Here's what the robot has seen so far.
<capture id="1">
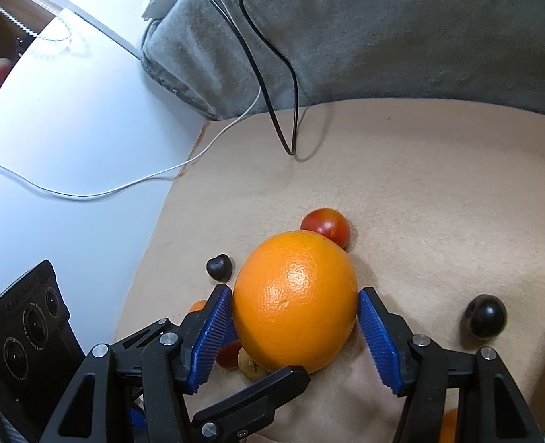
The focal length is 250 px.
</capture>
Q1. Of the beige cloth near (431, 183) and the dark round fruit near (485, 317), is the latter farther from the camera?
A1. no

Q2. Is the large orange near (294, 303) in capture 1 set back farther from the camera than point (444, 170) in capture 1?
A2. no

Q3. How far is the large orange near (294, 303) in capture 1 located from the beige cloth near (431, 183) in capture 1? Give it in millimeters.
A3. 114

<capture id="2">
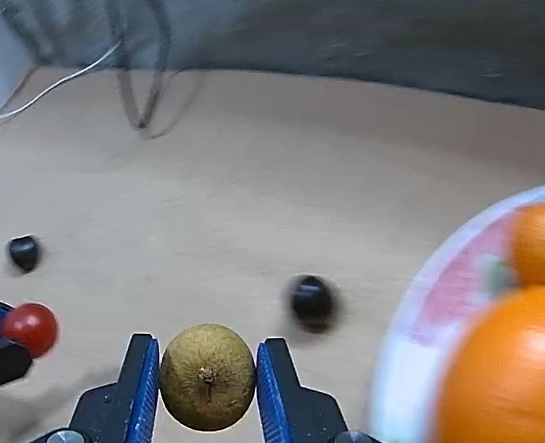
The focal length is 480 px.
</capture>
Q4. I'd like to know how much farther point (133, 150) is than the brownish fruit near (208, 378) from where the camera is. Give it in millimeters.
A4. 224

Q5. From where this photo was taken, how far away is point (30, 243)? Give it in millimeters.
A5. 294

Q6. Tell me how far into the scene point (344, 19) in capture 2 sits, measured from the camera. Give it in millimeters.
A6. 269

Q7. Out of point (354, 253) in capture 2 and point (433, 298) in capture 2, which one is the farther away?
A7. point (354, 253) in capture 2

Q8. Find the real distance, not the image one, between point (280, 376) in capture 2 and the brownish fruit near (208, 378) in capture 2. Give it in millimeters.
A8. 21

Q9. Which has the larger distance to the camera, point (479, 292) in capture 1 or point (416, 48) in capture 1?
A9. point (416, 48) in capture 1

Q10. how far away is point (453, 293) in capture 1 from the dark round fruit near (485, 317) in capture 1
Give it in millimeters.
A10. 29

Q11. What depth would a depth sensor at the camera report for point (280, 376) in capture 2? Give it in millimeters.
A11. 101

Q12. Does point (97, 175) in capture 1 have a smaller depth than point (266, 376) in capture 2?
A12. no

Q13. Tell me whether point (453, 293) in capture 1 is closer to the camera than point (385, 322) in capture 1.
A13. no

